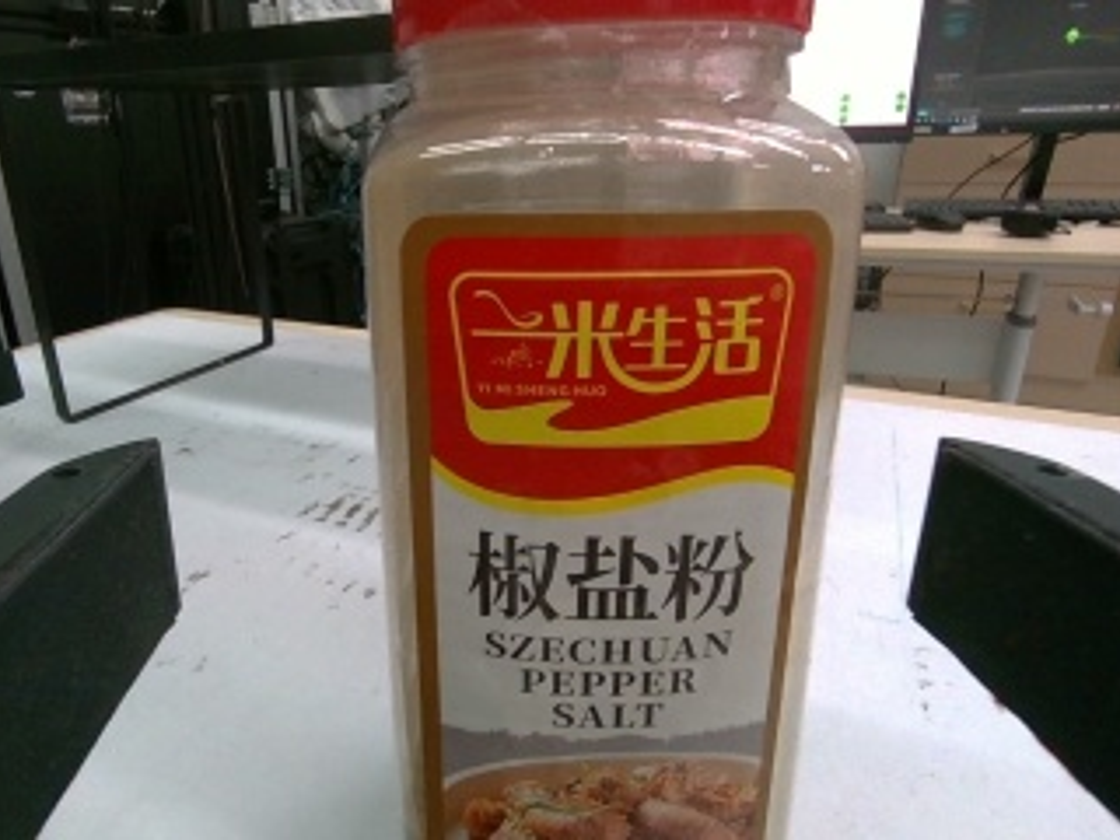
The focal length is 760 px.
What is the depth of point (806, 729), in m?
0.235
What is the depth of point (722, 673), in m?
0.113
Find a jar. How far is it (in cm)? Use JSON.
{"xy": [614, 201], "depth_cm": 9.3}
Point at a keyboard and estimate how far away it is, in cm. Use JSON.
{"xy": [981, 208], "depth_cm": 146.6}
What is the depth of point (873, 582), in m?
0.306
